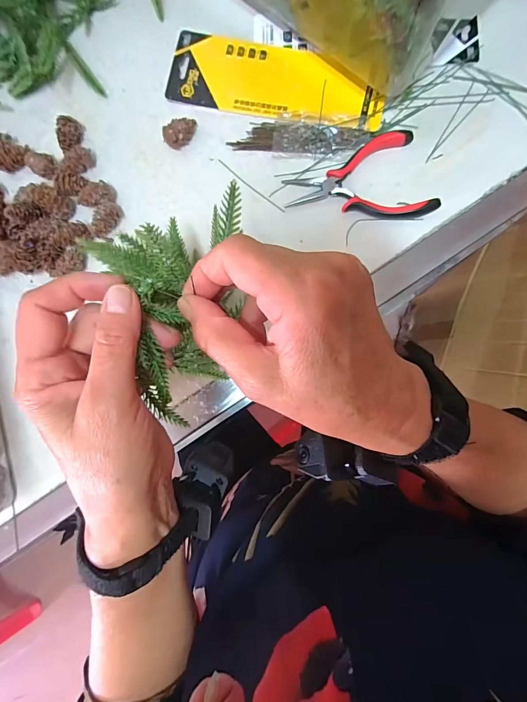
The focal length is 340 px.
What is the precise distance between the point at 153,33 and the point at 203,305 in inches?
15.15

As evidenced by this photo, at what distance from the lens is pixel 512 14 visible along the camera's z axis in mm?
329

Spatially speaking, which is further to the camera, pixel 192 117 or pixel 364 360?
pixel 192 117

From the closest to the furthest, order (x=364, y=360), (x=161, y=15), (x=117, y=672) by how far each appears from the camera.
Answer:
(x=364, y=360) < (x=117, y=672) < (x=161, y=15)

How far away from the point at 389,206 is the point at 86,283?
0.930ft

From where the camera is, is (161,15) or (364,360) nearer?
(364,360)

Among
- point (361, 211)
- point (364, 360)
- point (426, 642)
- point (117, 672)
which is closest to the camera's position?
point (364, 360)

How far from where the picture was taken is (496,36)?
0.331 metres

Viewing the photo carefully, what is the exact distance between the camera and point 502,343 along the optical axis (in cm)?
66.6

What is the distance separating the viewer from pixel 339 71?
1.117ft

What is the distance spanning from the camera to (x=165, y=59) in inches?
14.16

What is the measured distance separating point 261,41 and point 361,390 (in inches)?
15.68

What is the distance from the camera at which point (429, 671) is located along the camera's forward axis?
0.568ft

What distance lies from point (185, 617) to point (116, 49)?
53.8 cm

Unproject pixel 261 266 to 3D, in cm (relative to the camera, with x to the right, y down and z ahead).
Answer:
(-0.1, -3.4, 13.8)

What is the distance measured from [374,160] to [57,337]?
320 millimetres

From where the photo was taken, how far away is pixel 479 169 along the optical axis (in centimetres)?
32.5

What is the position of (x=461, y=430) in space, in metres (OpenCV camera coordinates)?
(0.101, 0.041, 0.174)

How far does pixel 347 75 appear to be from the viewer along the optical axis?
1.112ft

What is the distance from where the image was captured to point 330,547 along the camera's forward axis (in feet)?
0.837

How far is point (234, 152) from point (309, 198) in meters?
0.092

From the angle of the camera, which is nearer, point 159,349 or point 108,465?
point 108,465

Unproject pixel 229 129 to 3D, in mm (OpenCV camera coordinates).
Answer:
(-35, -228, 350)
